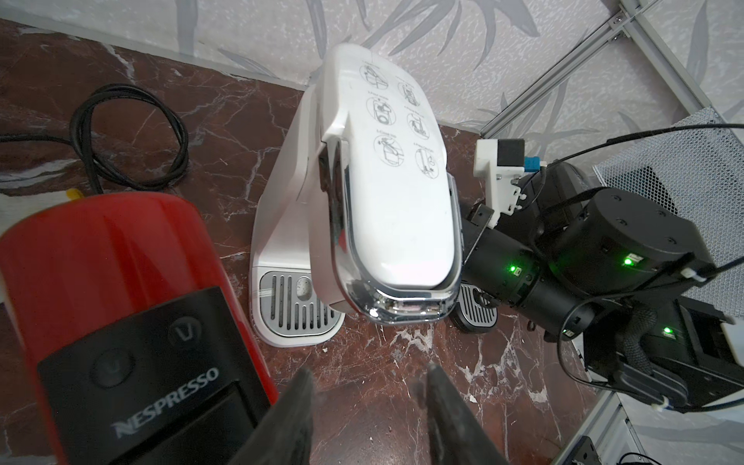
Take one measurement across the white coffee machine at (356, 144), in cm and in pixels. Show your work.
Physical size ≈ 17.9 cm
Opposite edges: (356, 45), (356, 310)
Size in pixels = 310 − 45 = 265 px
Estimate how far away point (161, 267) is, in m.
0.118
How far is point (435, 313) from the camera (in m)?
0.158
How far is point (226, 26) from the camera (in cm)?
39.2
